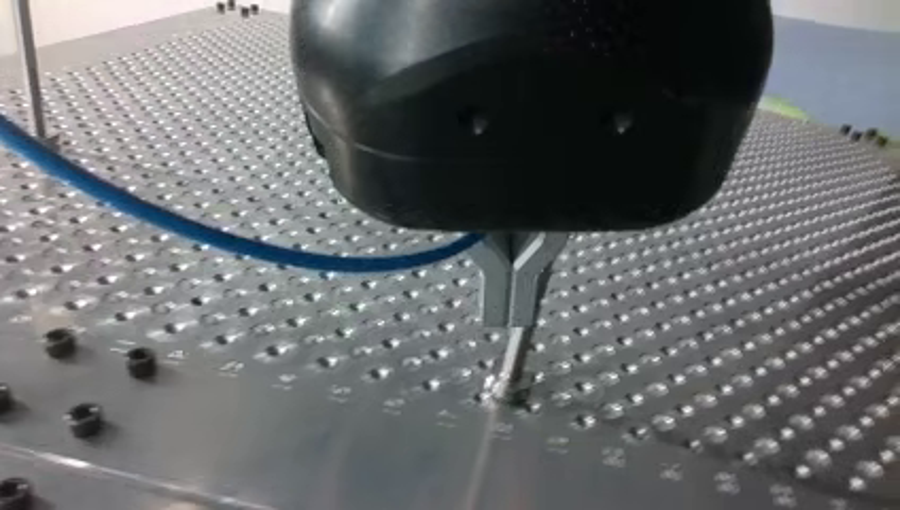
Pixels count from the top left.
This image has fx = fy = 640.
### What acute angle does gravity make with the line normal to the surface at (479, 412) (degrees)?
Approx. 0°.

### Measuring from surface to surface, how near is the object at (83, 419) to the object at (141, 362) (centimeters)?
Approx. 1.9 cm.

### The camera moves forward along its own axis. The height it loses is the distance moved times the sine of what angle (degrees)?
Approx. 28°.

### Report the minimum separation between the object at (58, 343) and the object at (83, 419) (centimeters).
Approx. 3.0 cm.

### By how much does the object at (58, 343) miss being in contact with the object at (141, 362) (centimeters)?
Approx. 2.1 cm.

